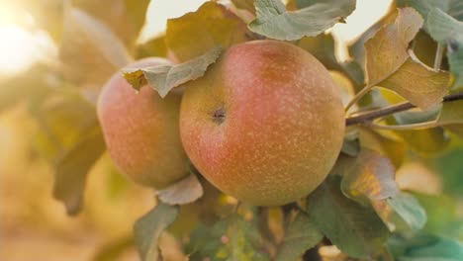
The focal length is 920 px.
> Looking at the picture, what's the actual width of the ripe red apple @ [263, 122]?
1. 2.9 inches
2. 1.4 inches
1
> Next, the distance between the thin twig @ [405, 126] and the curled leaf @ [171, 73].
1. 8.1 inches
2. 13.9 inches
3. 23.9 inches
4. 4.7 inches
4
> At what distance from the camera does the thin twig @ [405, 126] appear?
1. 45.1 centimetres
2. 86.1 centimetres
1
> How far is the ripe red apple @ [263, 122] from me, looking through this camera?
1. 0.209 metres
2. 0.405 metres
2
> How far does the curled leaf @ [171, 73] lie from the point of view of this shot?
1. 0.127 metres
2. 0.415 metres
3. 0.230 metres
2
